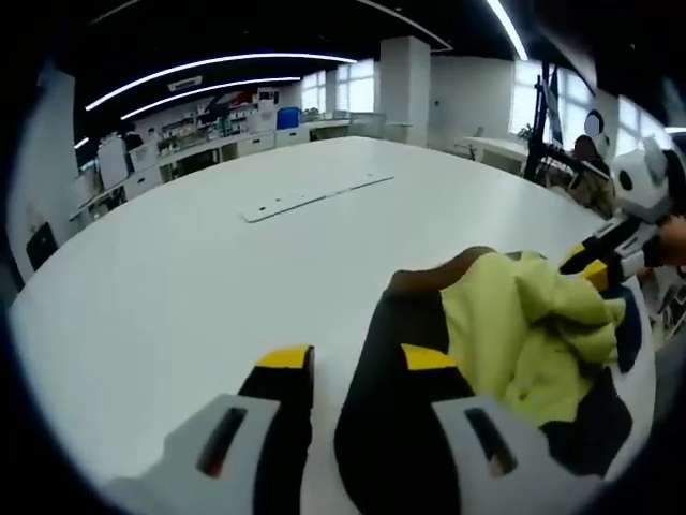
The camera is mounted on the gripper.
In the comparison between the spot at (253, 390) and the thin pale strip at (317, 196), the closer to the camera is the spot at (253, 390).
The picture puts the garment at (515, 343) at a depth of 91 mm.
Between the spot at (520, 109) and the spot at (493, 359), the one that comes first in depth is the spot at (493, 359).
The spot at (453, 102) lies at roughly 3809 mm from the camera.
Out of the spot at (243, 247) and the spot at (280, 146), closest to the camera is the spot at (243, 247).
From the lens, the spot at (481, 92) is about 3240 mm away.
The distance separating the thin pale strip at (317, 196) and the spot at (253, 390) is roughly 320 mm.
